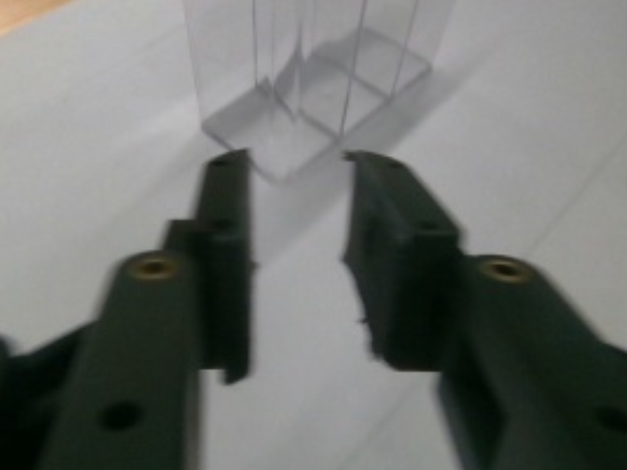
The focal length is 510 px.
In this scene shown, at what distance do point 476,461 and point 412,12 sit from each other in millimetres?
215

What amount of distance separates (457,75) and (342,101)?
8.8 centimetres

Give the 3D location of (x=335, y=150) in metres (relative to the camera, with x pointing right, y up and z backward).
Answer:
(0.010, 0.041, -0.251)

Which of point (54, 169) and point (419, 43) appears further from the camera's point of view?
point (419, 43)

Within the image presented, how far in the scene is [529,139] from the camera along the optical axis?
0.264 metres

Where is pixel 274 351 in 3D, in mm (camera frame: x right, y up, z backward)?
(-15, -44, -189)

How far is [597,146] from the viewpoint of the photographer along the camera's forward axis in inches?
10.39

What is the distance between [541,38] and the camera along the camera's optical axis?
12.41 inches

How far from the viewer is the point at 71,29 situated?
11.67 inches

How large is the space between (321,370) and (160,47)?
21.1cm

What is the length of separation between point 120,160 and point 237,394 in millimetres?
128

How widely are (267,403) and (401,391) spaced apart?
0.157 feet

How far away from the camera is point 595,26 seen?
12.85 inches

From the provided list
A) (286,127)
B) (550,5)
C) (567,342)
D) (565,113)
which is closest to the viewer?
(567,342)

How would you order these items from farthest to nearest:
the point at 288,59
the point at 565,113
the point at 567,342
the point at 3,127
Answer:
the point at 565,113 → the point at 3,127 → the point at 288,59 → the point at 567,342

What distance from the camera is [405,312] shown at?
0.296 ft

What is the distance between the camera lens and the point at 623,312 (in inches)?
8.26

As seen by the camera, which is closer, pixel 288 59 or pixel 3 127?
pixel 288 59

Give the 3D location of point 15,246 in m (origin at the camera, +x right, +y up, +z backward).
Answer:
(-0.128, -0.005, -0.206)

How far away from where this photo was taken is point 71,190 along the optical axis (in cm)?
22.5

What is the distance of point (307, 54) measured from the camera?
0.620ft

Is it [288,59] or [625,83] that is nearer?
[288,59]

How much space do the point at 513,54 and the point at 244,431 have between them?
0.839 ft
